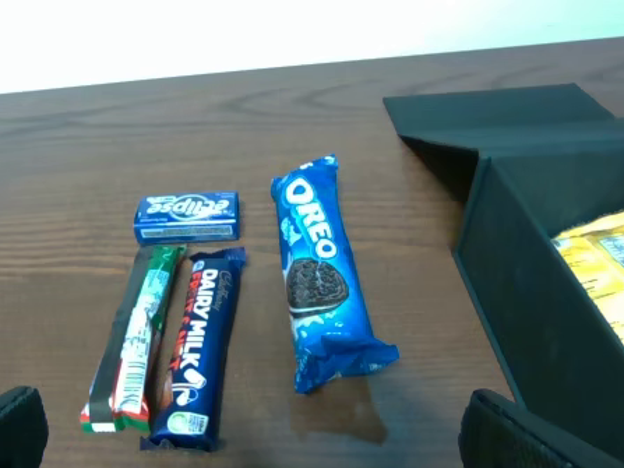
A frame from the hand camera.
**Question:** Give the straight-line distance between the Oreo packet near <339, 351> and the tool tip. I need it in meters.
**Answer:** About 0.14 m.

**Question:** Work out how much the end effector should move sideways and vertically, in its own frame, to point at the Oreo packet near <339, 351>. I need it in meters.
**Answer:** 0.05 m to the right, 0.07 m down.

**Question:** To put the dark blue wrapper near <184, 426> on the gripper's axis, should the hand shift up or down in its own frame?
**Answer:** Down.

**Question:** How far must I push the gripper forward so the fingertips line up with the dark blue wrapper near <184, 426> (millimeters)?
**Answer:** About 92 mm.

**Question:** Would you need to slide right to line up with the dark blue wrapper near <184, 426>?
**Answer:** No.

